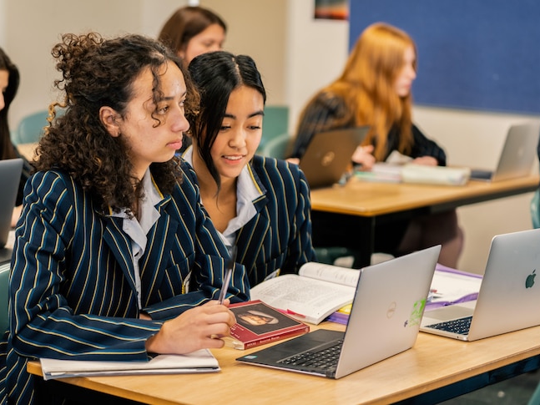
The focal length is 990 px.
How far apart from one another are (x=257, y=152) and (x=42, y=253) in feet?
10.2

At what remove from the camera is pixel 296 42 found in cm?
558

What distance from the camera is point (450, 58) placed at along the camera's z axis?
5.10m

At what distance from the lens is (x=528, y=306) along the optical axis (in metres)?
2.11

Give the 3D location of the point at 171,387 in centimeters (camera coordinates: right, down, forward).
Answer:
(-17, 31, 167)

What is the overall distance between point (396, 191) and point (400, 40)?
957 millimetres

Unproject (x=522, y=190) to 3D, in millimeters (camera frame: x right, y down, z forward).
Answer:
(1094, -51, 4291)

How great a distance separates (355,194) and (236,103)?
5.13 ft

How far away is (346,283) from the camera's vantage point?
238 centimetres

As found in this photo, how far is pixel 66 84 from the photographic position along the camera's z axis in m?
2.03

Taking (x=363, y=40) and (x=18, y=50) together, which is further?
(x=18, y=50)

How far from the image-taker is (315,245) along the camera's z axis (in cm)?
388

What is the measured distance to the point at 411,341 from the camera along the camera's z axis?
1958 mm

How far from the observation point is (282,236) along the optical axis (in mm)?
2594

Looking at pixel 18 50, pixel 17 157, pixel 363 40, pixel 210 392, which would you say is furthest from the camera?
pixel 18 50

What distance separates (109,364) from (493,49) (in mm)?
3638

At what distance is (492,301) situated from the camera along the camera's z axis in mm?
2012

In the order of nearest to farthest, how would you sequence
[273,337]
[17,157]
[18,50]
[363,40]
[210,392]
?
[210,392]
[273,337]
[17,157]
[363,40]
[18,50]

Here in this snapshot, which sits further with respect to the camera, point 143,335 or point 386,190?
point 386,190

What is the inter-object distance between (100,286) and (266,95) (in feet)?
2.49

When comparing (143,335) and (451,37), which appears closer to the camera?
(143,335)

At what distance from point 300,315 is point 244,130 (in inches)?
19.8

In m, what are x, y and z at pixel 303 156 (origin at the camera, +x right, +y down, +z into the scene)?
(0.13, -0.18, 3.82)
